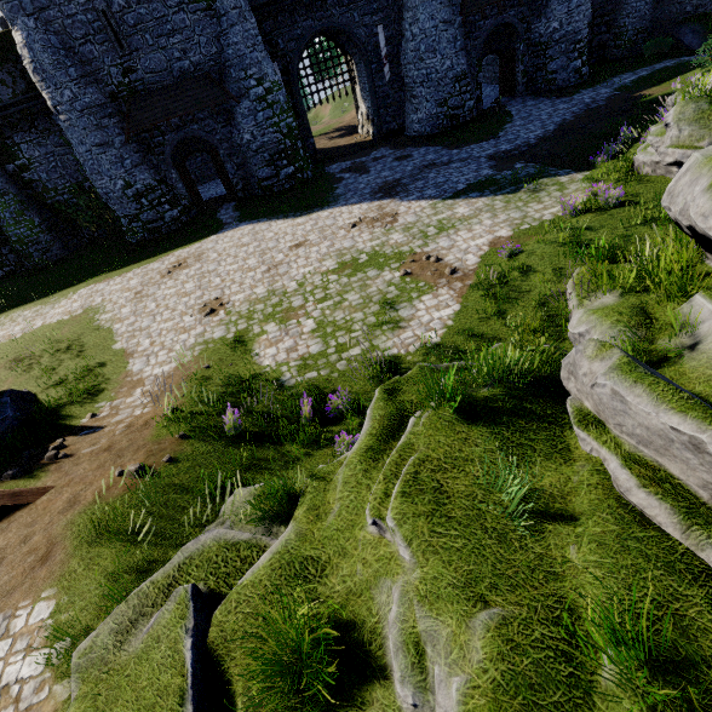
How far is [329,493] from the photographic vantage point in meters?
5.27

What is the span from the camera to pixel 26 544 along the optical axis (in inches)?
240

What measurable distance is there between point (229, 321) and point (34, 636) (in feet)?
31.9

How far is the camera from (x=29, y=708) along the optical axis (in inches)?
165

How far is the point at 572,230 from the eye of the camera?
37.7 ft

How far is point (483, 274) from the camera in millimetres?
11588

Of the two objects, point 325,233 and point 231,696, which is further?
point 325,233

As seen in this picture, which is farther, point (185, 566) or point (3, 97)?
point (3, 97)

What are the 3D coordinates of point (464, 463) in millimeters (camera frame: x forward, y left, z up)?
(4485, -1259, -1256)

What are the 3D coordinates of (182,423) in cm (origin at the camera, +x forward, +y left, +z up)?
(919, 416, -162)

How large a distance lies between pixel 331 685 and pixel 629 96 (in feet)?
93.0

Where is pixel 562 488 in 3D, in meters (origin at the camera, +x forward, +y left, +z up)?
(4.11, -2.20, -1.42)

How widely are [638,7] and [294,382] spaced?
1357 inches

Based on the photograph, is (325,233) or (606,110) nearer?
(325,233)

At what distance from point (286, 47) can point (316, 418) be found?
2549 cm

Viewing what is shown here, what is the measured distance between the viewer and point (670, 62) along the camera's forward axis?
77.8 feet

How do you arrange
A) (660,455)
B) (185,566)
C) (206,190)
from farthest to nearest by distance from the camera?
(206,190) > (185,566) > (660,455)

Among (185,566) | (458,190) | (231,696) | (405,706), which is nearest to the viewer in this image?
(405,706)

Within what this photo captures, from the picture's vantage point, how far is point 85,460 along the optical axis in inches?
315

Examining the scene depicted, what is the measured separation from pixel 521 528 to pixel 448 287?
8728 millimetres

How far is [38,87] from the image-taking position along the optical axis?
19075 mm

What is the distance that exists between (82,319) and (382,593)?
1781cm

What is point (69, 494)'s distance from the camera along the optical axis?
6.92 meters
